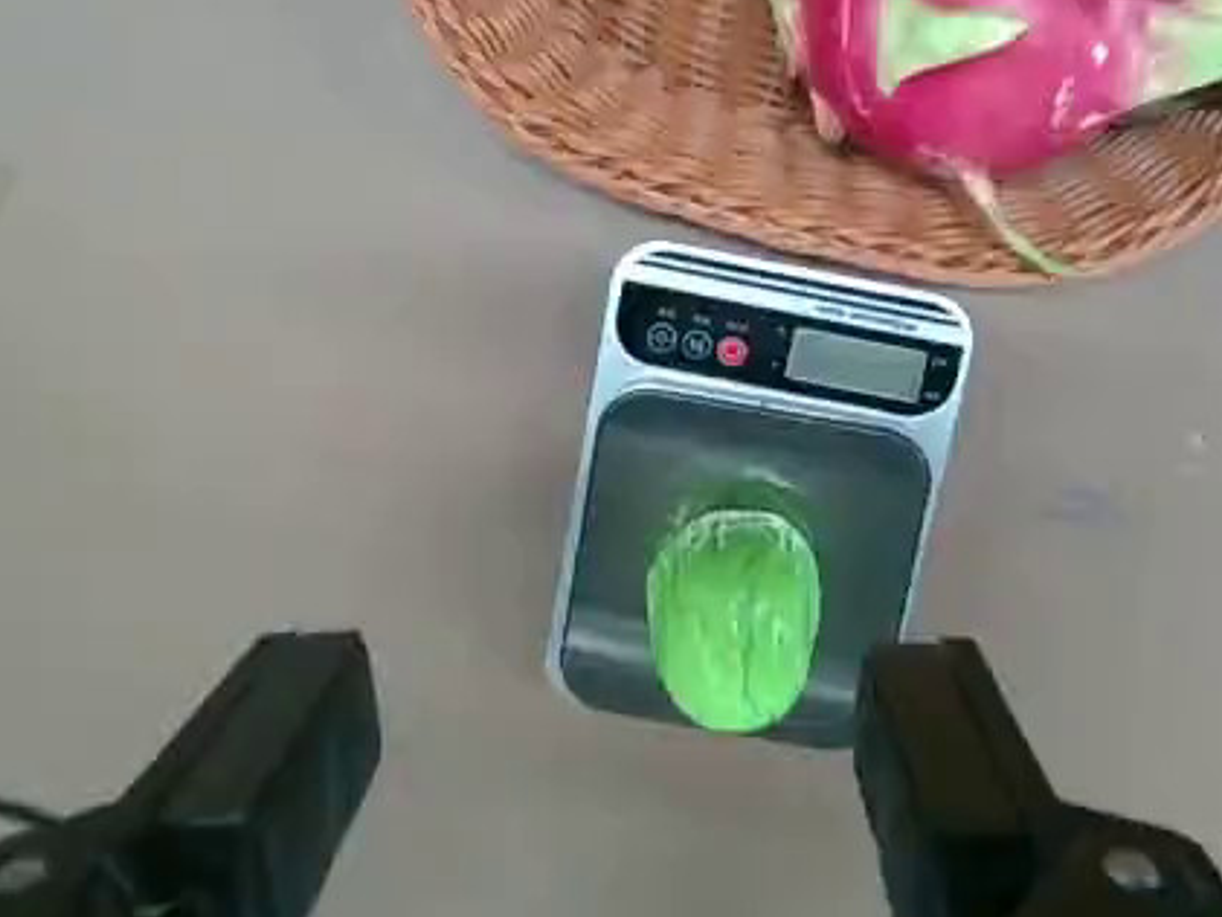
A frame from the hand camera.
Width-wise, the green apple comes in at six centimetres.
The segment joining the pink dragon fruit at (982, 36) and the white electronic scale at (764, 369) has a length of eighteen centimetres.
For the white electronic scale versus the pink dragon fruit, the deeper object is the white electronic scale.
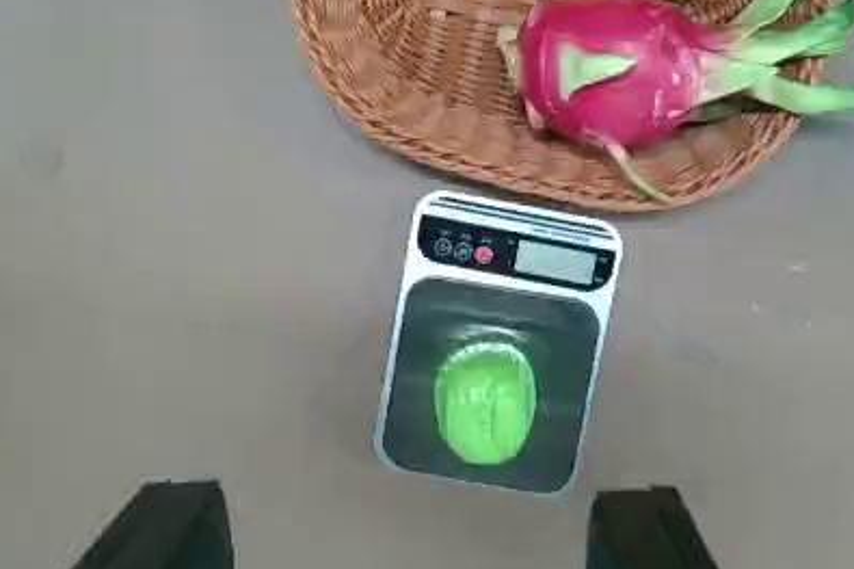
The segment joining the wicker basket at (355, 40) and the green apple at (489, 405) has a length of twenty-six centimetres.
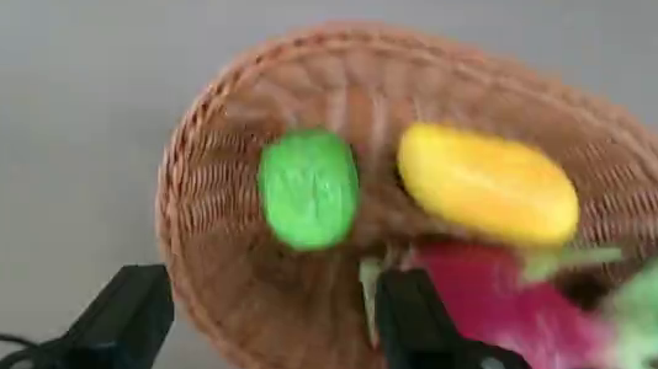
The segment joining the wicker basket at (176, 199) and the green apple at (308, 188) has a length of eight centimetres.
